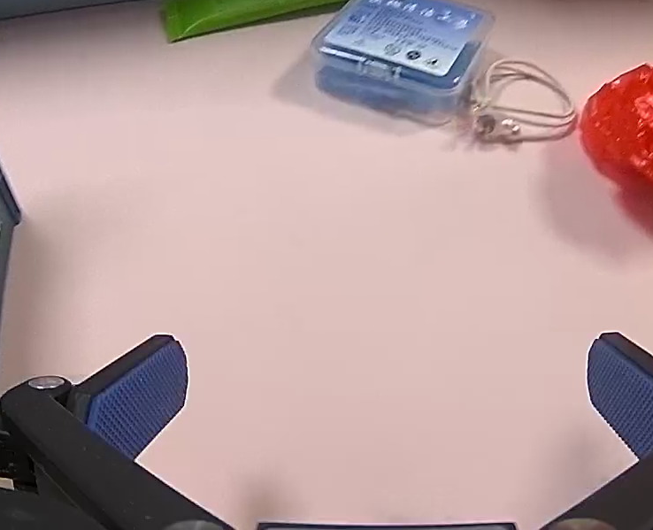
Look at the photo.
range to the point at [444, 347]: 21.8cm.
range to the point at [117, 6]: 35.2cm.
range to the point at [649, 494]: 6.7cm.
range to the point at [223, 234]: 24.9cm.
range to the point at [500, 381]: 20.9cm.
